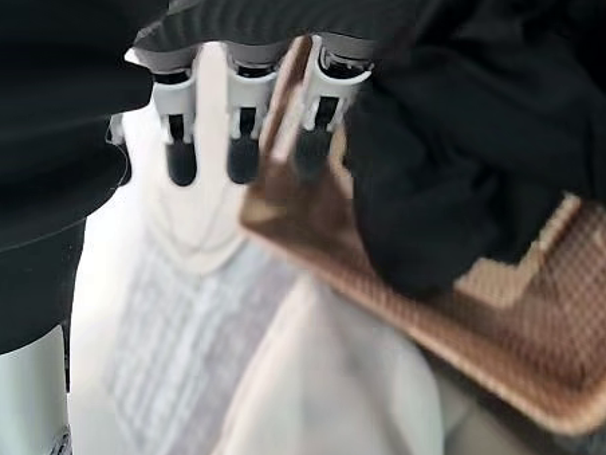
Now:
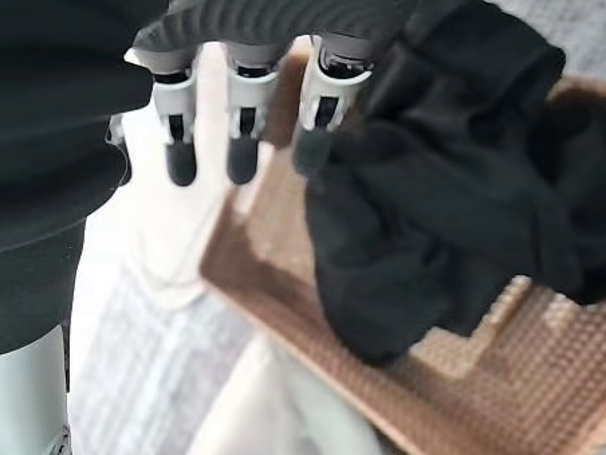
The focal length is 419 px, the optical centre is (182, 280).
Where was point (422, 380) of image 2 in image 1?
[469, 312]
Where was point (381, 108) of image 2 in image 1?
[431, 26]
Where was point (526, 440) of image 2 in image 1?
[577, 361]
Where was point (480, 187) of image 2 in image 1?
[532, 101]
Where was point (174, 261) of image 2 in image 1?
[203, 225]
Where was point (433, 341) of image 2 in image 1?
[480, 272]
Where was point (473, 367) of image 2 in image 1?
[522, 294]
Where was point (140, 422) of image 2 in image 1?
[173, 386]
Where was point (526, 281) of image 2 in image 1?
[575, 203]
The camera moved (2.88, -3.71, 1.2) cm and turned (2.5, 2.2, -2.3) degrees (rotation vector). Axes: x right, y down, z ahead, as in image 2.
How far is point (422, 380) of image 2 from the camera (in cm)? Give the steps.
In image 1: (469, 312)
Lens distortion: small
Without the rotation = (469, 312) rotated by (-2.5, -2.2, 2.3) degrees = (445, 340)
Parallax in y = 340 - 380 = -40 px
Pixels from centre = 340 - 280 = 60 px
Depth = (focal length · move down - pixels from centre · move ahead) / parallax = (419 · (-3.71) - 60 · 1.2) / (-40) = (-1554.49 - 72) / (-40) = -1626.49 / (-40) = 40.7 cm
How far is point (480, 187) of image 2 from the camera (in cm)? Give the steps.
In image 1: (532, 101)
Lens distortion: small
Without the rotation = (532, 101) rotated by (-2.5, -2.2, 2.3) degrees = (506, 140)
Parallax in y = 140 - 187 = -47 px
Pixels from centre = 140 - 280 = -140 px
Depth = (focal length · move down - pixels from centre · move ahead) / parallax = (419 · (-3.71) - (-140) · 1.2) / (-47) = (-1554.49 - (-168)) / (-47) = -1386.49 / (-47) = 29.5 cm
